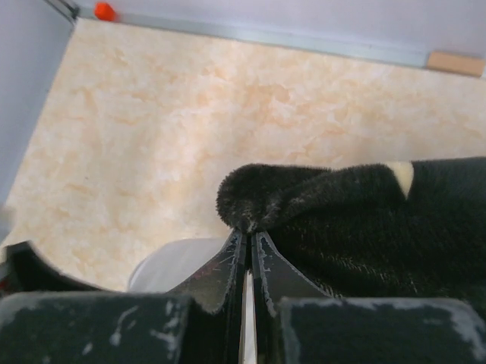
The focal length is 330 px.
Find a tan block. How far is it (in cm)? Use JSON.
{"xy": [454, 62], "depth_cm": 47.8}
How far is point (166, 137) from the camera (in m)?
0.566
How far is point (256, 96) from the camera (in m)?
0.540
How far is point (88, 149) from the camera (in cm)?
59.8
